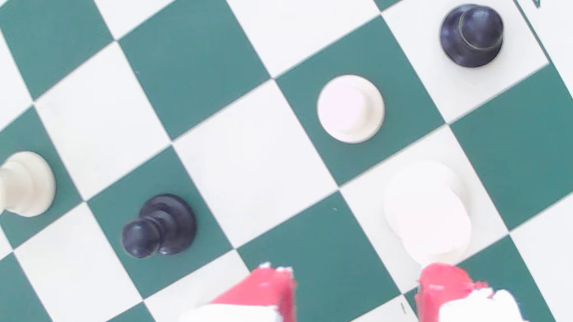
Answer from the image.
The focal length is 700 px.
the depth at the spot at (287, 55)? 20.4 centimetres
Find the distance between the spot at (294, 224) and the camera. 20.7 centimetres
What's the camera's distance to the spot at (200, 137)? 20.9 centimetres
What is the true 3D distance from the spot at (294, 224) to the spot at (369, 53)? 5.5 centimetres
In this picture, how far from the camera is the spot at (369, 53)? 20.0 centimetres
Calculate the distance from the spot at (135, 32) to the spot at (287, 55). 4.9 centimetres
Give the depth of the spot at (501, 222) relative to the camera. 19.8 centimetres
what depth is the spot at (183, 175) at 21.1 centimetres
